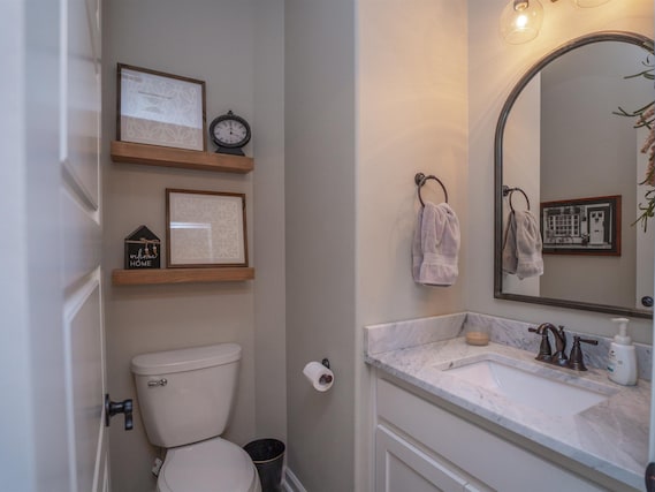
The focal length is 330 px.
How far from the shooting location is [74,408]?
42 centimetres

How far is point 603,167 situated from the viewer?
3.53 ft

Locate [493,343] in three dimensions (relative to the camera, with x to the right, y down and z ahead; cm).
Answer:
(69, 41, 136)

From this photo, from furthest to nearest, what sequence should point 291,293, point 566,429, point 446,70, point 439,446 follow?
1. point 291,293
2. point 446,70
3. point 439,446
4. point 566,429

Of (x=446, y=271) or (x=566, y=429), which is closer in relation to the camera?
(x=566, y=429)

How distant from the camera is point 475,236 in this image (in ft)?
4.87

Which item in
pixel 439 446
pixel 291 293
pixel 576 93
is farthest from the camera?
pixel 291 293

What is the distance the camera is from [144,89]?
163cm

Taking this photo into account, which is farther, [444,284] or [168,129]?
[168,129]

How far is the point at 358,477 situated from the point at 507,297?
909mm

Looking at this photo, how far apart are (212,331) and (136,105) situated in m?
1.16

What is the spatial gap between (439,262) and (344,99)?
720 millimetres

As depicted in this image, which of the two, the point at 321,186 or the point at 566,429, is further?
the point at 321,186

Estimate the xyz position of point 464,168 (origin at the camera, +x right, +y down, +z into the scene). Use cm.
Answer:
(63, -36, 151)

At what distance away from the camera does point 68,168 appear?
41 centimetres

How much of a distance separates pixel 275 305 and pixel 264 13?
1638 millimetres

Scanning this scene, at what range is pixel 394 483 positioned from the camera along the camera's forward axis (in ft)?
3.68

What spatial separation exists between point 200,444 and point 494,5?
233 cm

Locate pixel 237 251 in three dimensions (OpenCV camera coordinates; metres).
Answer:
(-0.48, 0.03, 1.79)

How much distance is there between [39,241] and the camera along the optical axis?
28 cm

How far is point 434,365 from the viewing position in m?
1.12

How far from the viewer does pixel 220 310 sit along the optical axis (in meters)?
1.79

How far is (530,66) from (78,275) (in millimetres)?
1589
